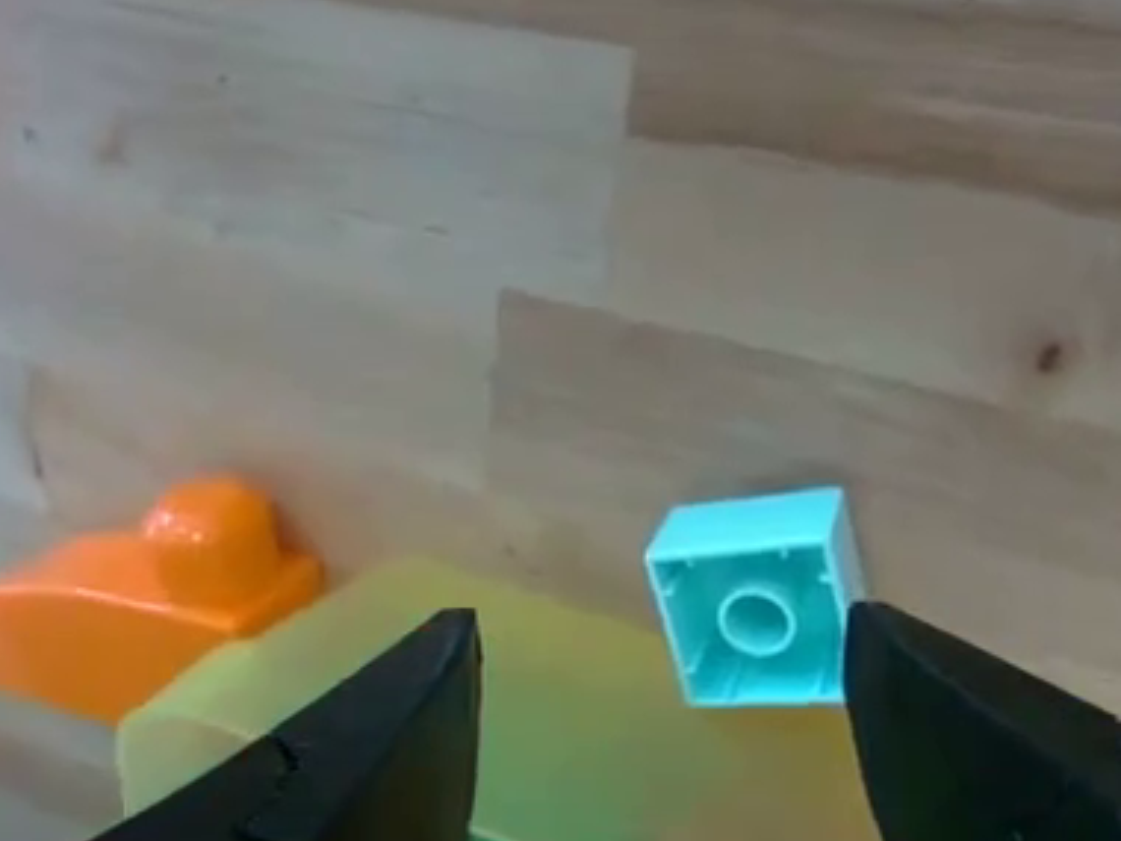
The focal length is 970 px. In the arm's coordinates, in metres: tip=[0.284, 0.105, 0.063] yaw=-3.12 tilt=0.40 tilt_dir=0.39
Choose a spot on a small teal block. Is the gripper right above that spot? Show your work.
Small teal block: at (750, 597)
Where the gripper would land: (806, 425)
Error right in the image ~ -0.003 m
Error up in the image ~ -0.025 m
Image right, in the arm's axes = (cos(yaw), sin(yaw)) = (cos(-3.12), sin(-3.12)) = (-1.000, -0.022)
Image up, in the arm's axes = (-sin(yaw), cos(yaw)) = (0.022, -1.000)
Move = error right * image right + error up * image up = -0.003 * (-1.000, -0.022) + (-0.025) * (0.022, -1.000) = (0.002, 0.025) m
Target = tip + move = (0.284, 0.105) + (0.002, 0.025) = (0.286, 0.130) m
Length of the move = sqrt(0.002**2 + 0.025**2) = 0.025 m
Lined up (within 0.02 m)? 0.025 >= 0.02, so no
